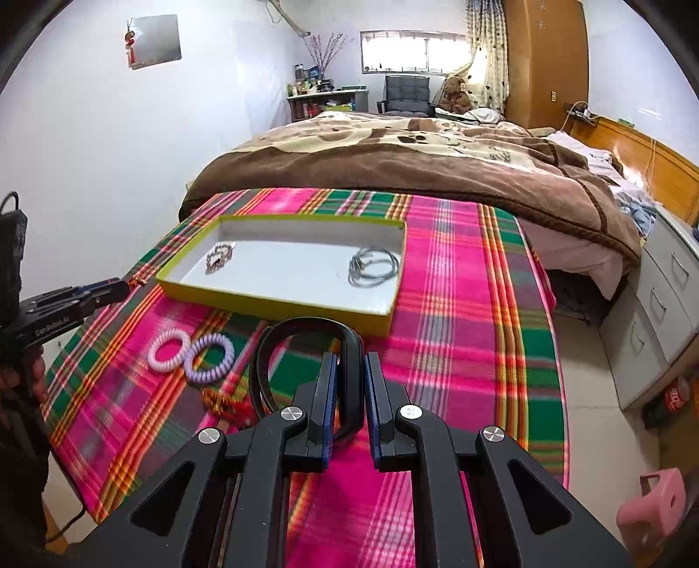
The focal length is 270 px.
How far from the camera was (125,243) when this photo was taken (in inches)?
43.41

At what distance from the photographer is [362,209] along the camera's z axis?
403 mm

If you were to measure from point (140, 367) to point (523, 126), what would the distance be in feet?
8.426

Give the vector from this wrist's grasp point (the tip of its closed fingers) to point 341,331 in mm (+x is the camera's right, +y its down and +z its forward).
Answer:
(-4, -18, 1)

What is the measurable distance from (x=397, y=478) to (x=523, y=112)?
99.41 inches

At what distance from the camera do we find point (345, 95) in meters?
2.178

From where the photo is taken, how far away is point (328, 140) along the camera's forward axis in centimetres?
92.9

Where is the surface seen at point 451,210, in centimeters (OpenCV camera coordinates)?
(16.4, -13.0, 38.9)

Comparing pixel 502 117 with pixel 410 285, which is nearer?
pixel 410 285

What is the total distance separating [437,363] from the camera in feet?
0.674

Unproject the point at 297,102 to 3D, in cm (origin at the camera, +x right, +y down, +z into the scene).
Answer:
(-52.0, -199.4, 225.4)

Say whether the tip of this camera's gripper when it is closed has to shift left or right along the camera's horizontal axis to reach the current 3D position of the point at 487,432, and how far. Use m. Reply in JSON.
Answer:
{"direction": "right", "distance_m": 0.040}

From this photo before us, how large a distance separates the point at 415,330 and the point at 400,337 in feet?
0.052

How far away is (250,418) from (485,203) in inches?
28.21

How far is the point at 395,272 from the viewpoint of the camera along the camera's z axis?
0.945 feet

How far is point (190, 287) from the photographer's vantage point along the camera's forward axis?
0.251m

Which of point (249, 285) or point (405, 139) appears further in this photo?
point (405, 139)

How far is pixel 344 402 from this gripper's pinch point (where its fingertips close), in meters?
0.026

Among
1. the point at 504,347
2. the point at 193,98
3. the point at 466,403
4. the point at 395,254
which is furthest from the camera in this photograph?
the point at 193,98

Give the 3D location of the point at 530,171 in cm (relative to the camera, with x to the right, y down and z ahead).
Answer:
(66.0, -44.2, 73.3)

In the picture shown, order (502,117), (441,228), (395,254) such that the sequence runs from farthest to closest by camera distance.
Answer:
(502,117) > (441,228) > (395,254)

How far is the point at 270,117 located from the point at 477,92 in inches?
80.91

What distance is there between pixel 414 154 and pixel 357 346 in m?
0.878

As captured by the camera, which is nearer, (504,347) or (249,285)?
(504,347)

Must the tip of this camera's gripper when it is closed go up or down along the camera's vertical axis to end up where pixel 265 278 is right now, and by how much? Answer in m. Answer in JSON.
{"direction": "up", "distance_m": 0.053}

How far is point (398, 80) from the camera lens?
6.731 feet

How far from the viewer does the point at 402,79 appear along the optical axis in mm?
2033
